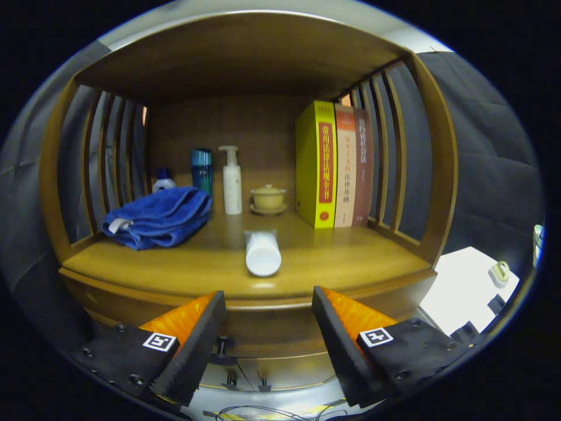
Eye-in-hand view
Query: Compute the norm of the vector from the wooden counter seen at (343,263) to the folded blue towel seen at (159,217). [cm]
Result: Somewhere around 27.3cm.
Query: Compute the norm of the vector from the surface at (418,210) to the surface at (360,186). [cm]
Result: Somewhere around 45.0cm.
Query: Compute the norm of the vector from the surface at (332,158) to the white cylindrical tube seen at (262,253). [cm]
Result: Somewhere around 23.7cm.
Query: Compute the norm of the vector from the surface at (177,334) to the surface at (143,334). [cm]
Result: Somewhere around 2.1cm.
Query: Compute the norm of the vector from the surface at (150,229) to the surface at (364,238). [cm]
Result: Somewhere around 34.3cm.
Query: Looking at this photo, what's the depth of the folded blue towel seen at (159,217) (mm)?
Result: Somewhere near 253mm.
